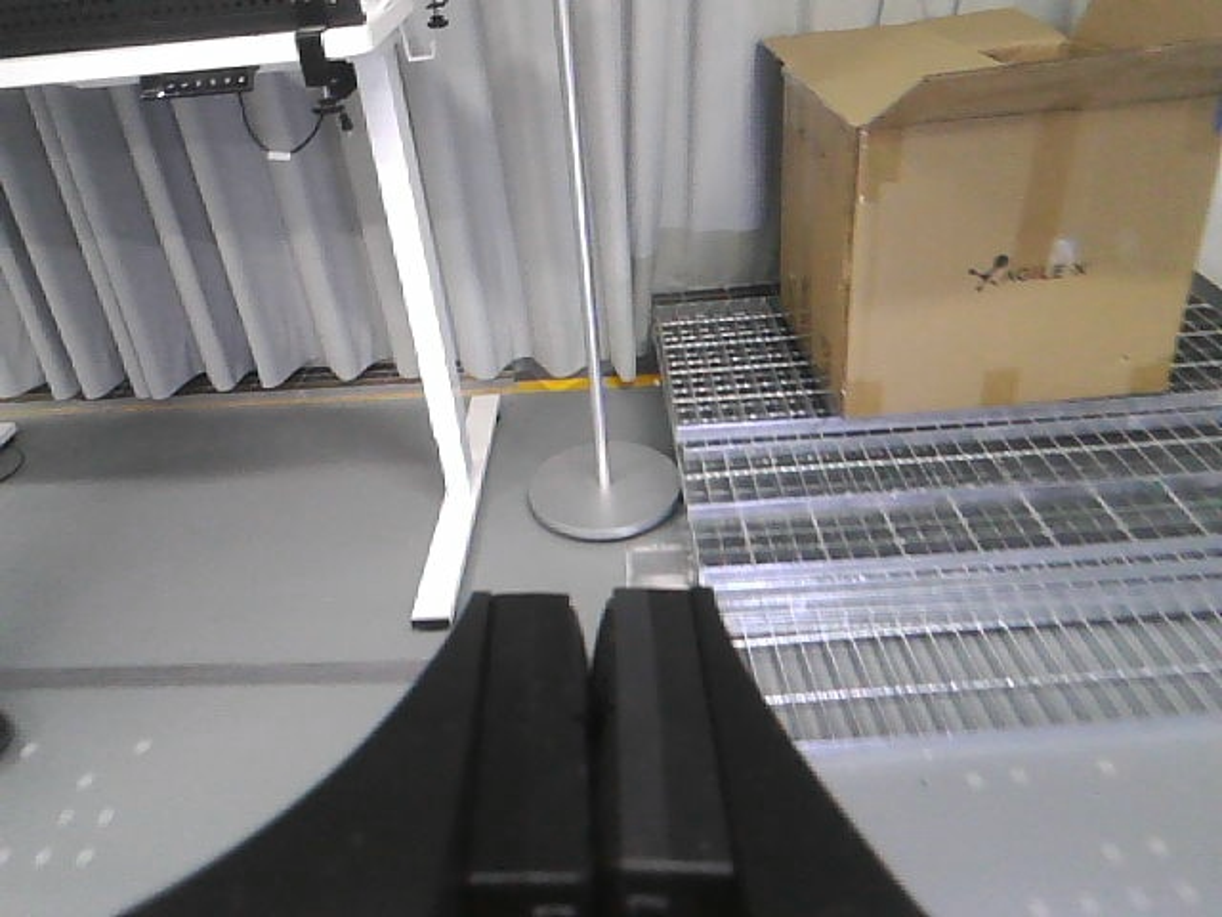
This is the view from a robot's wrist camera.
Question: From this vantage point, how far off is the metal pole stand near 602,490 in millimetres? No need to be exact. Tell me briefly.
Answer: From the lens, the metal pole stand near 602,490 is about 1652 mm away.

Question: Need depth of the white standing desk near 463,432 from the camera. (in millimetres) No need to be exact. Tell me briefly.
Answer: The white standing desk near 463,432 lies at roughly 1620 mm from the camera.

